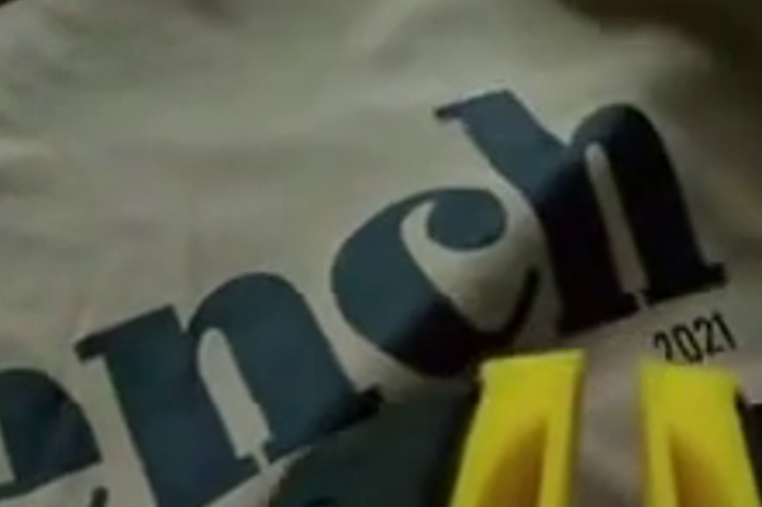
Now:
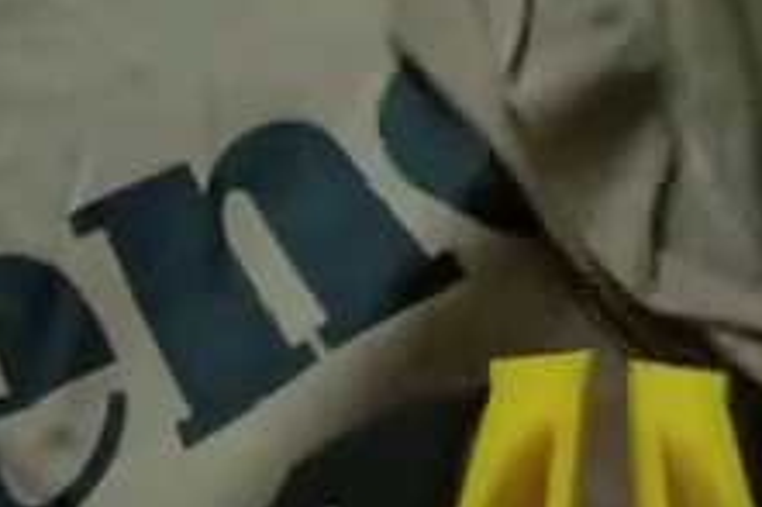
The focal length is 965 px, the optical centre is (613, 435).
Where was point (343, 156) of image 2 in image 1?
[301, 304]
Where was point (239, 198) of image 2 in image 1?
[213, 335]
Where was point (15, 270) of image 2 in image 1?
[27, 384]
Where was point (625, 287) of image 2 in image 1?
hidden
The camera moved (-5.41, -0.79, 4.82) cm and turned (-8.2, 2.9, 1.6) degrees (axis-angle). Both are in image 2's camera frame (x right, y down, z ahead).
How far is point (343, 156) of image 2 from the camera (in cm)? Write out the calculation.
Same point in image 1: (301, 304)
Lens distortion: too large to triangulate
Estimated depth ≈ 28.9 cm
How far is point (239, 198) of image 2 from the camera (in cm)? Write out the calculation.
Same point in image 1: (213, 335)
Lens distortion: too large to triangulate
Estimated depth ≈ 28.1 cm
